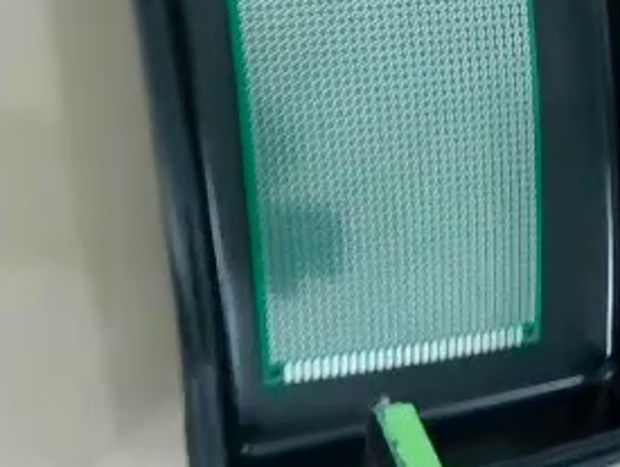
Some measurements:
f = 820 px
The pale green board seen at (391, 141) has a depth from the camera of 20.7 centimeters.
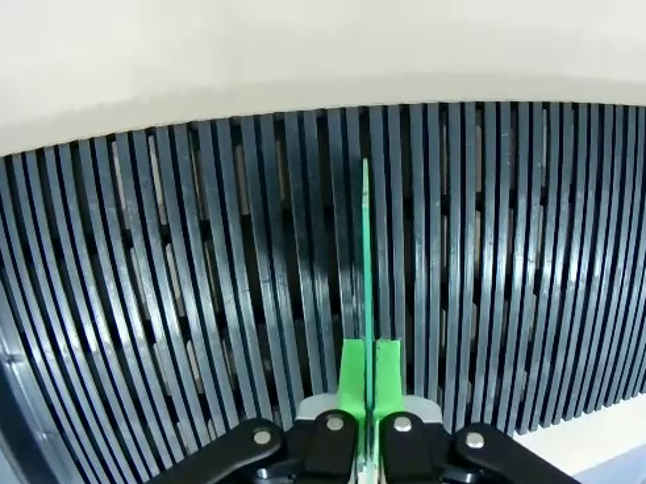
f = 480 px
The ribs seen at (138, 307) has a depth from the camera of 18.4 centimeters.
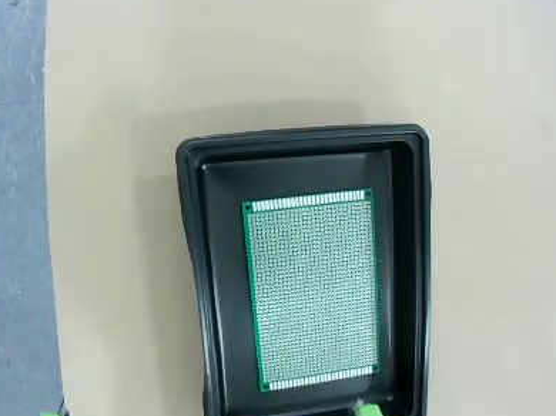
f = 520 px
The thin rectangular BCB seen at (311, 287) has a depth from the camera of 30.7 centimeters.
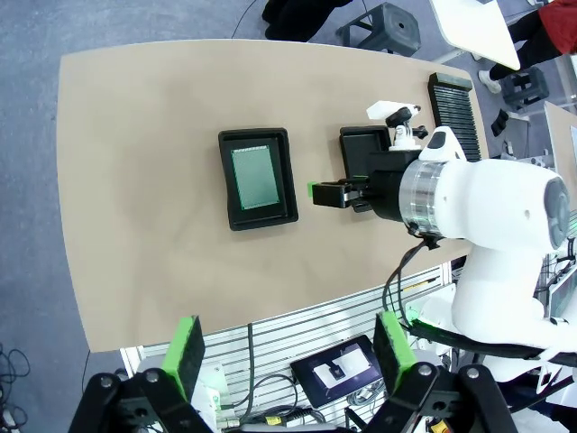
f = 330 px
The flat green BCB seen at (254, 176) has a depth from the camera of 63.8 centimeters.
